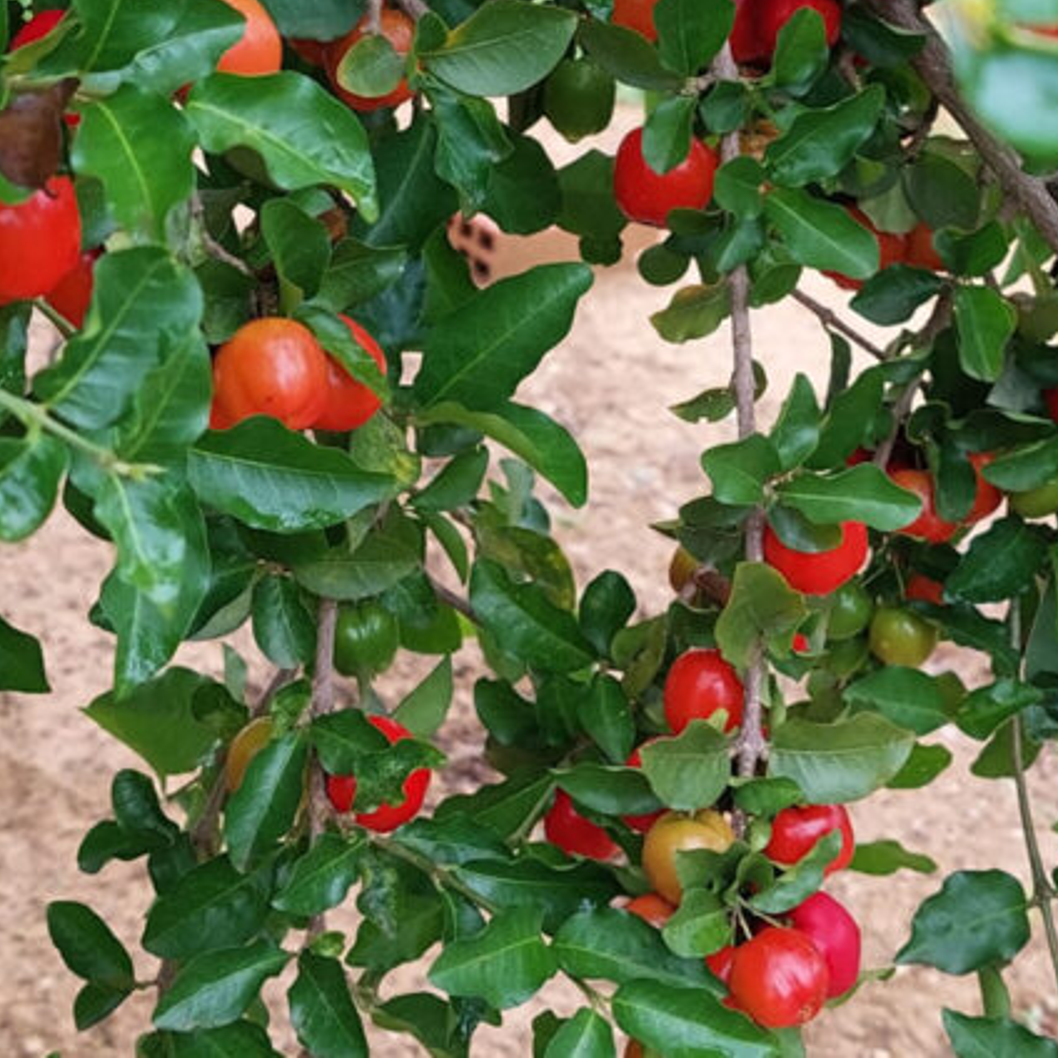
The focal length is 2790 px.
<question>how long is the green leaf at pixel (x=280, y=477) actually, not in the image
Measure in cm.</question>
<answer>3.9 cm.</answer>
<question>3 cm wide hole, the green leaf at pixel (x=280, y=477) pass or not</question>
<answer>yes</answer>
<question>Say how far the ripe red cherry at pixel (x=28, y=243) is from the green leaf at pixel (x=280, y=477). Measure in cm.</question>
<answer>7.7 cm or so.</answer>
